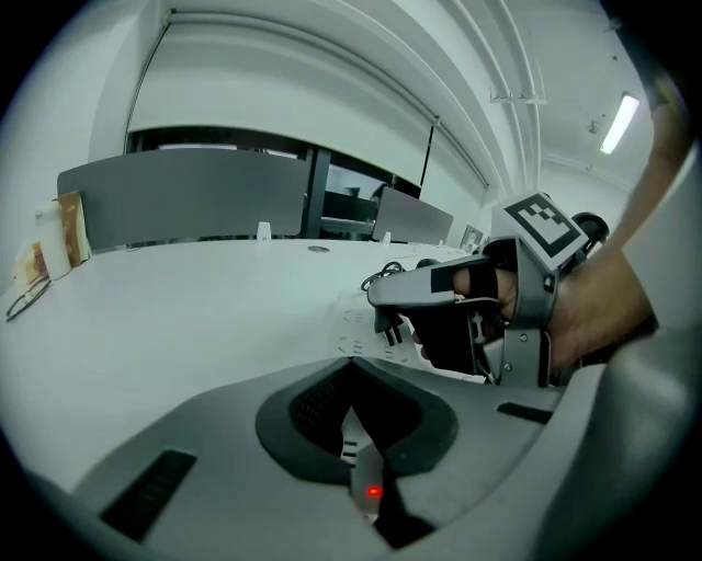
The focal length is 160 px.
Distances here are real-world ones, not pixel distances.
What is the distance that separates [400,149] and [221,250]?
116.9 centimetres

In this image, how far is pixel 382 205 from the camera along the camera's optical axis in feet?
2.187

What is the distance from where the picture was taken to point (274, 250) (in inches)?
16.34

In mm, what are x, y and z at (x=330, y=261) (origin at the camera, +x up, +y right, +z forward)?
(48, -46, 418)

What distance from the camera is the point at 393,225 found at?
2.482ft

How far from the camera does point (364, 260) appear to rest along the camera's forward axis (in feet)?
1.579

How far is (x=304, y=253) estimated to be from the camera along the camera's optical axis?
0.436 meters

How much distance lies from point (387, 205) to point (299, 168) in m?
0.405

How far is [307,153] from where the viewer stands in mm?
694

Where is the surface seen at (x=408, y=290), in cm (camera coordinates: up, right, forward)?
(-0.9, 4.6, 12.4)

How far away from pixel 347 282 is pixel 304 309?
124 millimetres

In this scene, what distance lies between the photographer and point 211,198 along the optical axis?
335 millimetres

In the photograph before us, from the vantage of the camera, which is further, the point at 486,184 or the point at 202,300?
the point at 486,184

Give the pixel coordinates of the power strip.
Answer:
(361, 330)

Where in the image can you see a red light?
[373,494]

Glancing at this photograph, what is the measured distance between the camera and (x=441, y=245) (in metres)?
1.138

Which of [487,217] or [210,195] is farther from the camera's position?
[487,217]

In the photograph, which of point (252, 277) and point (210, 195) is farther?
point (210, 195)

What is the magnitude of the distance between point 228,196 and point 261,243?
6.32 inches
